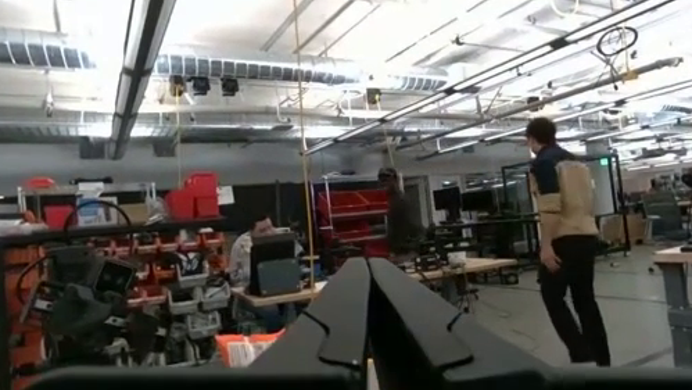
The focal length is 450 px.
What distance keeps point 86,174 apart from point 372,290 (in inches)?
211.55

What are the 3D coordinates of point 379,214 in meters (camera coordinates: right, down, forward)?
(0.388, 0.232, 5.382)

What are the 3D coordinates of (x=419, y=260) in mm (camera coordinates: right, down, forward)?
(470, 421, 2924)

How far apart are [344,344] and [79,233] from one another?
92.93 inches

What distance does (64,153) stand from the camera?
182.88 inches

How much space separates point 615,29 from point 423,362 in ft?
17.504

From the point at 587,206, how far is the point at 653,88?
3646mm

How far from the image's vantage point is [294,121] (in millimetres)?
5327

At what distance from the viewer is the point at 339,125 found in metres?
5.462

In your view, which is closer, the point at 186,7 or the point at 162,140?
the point at 186,7

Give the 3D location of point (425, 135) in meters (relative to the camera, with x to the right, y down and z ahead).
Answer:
(0.979, -0.743, 5.680)

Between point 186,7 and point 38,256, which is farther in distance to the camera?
point 186,7

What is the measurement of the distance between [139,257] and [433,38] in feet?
11.700

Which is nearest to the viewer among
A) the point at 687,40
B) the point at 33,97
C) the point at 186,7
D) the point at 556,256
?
the point at 556,256

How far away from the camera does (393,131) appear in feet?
18.260

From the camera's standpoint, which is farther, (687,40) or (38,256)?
(687,40)

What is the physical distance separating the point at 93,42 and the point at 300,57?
5.779 feet

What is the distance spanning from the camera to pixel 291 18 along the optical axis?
3.883 meters

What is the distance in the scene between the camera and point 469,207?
5.711 meters

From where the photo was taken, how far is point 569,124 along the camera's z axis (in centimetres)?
571.0

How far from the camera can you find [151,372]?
3.4 cm

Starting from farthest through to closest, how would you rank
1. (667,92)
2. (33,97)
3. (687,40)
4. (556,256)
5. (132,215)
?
(667,92) > (687,40) > (33,97) > (556,256) > (132,215)

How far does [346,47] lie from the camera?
453.7cm
